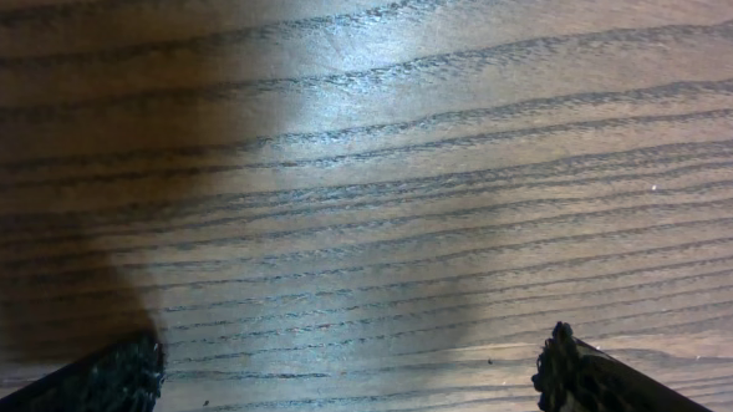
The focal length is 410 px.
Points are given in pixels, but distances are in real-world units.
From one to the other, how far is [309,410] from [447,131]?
86 millimetres

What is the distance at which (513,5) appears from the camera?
0.094 m

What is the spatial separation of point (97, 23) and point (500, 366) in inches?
5.48

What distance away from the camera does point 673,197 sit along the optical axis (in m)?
0.129

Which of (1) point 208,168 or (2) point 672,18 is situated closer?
(1) point 208,168

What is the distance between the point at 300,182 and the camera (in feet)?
0.305

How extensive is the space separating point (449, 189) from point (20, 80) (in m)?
0.093

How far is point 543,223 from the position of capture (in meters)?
0.117

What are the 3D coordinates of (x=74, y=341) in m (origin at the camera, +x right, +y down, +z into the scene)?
(-0.067, 0.031, 0.089)

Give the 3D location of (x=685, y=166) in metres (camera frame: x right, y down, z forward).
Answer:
(0.098, -0.012, 0.126)

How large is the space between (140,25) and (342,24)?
0.039 m

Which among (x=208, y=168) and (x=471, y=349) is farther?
(x=471, y=349)

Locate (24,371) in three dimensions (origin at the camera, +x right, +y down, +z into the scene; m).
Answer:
(-0.077, 0.037, 0.088)

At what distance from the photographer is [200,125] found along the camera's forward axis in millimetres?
83

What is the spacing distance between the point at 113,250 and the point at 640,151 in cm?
14.1

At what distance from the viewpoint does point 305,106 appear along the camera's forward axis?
8.8 centimetres

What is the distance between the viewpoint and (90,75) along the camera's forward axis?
2.96 inches

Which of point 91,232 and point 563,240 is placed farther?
point 563,240

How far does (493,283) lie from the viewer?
11.9cm

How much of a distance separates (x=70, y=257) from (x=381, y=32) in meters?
0.082

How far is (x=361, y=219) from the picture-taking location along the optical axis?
0.100 m
